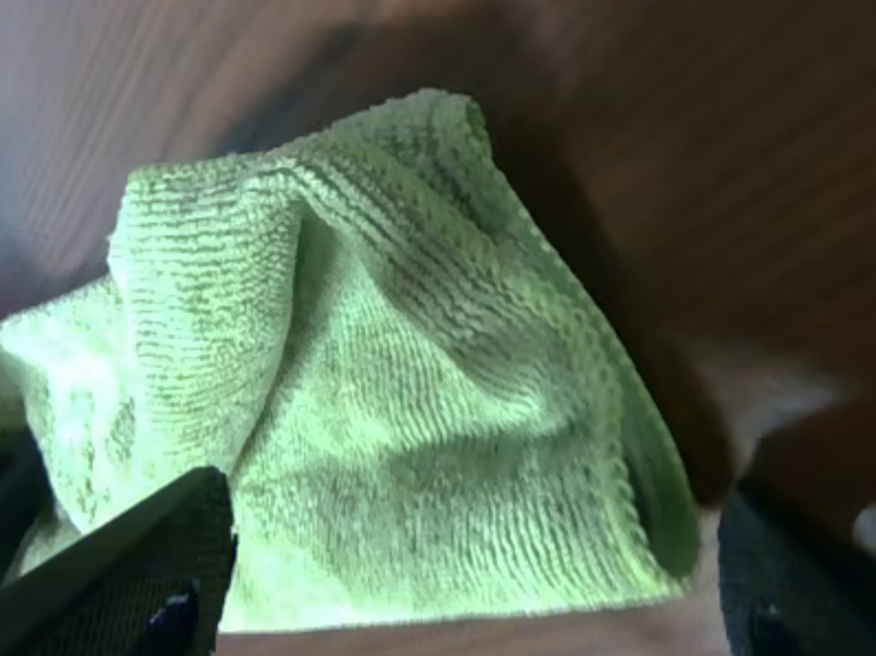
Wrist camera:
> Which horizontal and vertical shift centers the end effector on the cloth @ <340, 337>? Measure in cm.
left by 2.5 cm / up by 0.4 cm
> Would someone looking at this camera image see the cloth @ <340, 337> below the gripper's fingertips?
no
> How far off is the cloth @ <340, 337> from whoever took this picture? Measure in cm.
~13.4 cm
